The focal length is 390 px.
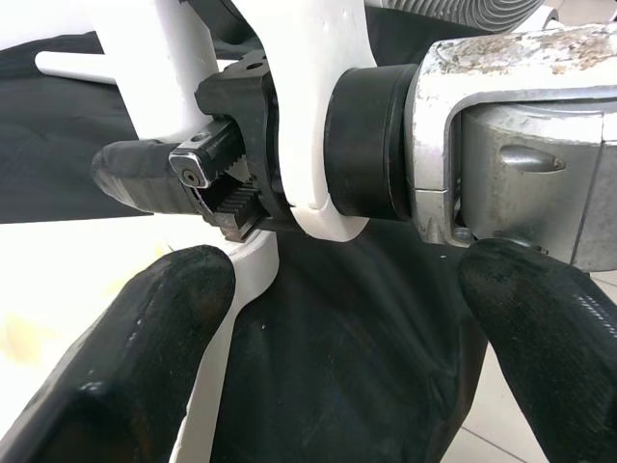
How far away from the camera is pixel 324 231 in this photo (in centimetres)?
11.0

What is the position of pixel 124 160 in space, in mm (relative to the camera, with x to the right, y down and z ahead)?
(-67, -25, 142)

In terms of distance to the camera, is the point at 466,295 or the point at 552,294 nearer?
the point at 552,294

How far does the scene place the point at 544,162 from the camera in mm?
76

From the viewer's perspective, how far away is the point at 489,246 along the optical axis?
0.08 metres

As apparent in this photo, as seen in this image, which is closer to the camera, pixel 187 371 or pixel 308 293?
pixel 187 371

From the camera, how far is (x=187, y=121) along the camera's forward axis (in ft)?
0.44

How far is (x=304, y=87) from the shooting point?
96 millimetres

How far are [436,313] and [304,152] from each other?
0.426 ft

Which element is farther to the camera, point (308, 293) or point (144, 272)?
point (308, 293)

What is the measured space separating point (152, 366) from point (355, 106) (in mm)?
72

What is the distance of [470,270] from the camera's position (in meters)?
0.10

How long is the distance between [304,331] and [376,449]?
60 mm

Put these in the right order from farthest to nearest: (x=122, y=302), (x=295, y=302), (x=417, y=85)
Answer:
(x=295, y=302) > (x=417, y=85) > (x=122, y=302)

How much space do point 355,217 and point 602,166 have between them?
0.06 m

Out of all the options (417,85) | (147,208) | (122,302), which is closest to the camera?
(122,302)

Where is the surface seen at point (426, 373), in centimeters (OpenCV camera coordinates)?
(5.2, 6.4, 17.7)

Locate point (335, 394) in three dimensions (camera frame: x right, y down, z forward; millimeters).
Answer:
(11, 71, 171)

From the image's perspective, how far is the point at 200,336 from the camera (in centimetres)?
8.0

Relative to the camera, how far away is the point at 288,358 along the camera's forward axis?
7.20 inches

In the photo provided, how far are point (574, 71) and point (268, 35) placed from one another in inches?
2.59

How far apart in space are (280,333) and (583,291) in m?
0.14

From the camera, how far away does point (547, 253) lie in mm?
78
